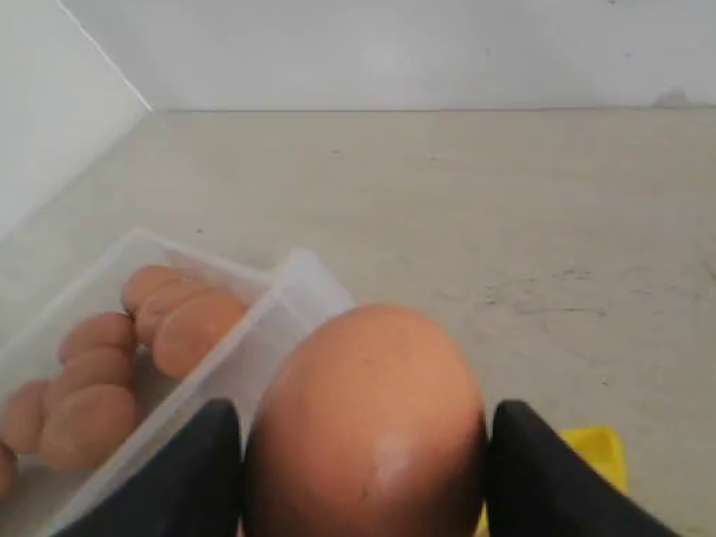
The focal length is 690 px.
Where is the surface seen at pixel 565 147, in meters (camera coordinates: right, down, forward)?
(0.121, -0.071, 0.404)

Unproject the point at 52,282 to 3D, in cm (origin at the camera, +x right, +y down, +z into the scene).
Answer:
(-31.4, 1.4, 72.3)

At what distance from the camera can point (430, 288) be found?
0.38 m

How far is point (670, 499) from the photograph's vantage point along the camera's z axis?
0.23 m

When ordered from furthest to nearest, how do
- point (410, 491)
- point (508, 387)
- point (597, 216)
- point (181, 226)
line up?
point (181, 226) > point (597, 216) > point (508, 387) > point (410, 491)

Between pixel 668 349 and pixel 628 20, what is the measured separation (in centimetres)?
18.1

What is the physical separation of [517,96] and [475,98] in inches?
1.55

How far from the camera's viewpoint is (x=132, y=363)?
17.96 inches

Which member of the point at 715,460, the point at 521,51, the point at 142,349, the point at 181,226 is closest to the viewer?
the point at 715,460

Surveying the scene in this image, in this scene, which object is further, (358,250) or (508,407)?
(358,250)

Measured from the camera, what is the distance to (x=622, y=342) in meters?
0.28

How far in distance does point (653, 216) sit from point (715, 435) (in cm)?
12.2

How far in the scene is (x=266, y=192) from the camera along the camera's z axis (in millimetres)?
596

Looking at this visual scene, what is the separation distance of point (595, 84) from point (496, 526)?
0.35 m

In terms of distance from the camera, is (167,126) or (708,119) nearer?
(708,119)

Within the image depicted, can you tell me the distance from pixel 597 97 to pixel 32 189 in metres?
0.82

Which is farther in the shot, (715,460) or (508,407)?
(715,460)

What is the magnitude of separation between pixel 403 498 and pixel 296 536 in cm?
1.7

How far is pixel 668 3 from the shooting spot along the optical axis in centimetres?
33.2

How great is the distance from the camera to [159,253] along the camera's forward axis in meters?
0.49

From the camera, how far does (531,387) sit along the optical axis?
0.29 meters

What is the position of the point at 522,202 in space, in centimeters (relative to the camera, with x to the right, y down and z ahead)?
(9.3, -3.7, 38.9)

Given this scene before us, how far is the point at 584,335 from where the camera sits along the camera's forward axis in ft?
0.97
